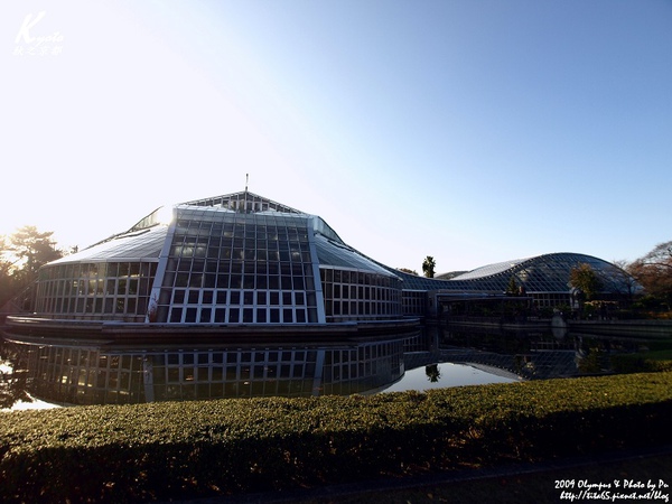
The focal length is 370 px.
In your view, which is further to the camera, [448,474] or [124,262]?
[124,262]

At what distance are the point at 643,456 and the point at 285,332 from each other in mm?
24006

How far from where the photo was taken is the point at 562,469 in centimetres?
654

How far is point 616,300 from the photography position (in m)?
53.2

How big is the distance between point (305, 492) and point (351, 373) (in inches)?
453

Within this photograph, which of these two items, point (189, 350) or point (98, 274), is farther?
point (98, 274)

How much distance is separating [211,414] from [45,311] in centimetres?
4151

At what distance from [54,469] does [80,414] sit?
187cm

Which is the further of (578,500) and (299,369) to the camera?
(299,369)

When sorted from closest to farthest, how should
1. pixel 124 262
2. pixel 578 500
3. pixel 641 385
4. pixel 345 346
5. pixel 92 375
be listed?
pixel 578 500 < pixel 641 385 < pixel 92 375 < pixel 345 346 < pixel 124 262

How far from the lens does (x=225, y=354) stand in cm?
2206

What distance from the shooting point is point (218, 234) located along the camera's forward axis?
37.8 metres

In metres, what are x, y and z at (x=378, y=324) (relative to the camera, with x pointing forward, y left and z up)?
(37.12, -4.24, -7.29)

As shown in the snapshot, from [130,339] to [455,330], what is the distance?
37.1m

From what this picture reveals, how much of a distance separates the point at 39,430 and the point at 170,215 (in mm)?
38118

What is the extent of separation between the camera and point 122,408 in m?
7.46

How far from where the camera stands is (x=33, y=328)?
32.8 m

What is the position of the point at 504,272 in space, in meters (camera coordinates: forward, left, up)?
(74.75, -34.23, -4.21)

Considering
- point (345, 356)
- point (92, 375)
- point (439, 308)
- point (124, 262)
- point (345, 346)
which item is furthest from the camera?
point (439, 308)

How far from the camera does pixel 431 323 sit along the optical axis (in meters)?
63.9

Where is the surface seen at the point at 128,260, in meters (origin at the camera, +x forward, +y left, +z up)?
(32.88, 18.56, -0.75)

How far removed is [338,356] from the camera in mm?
22125

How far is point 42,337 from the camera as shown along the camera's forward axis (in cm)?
2950
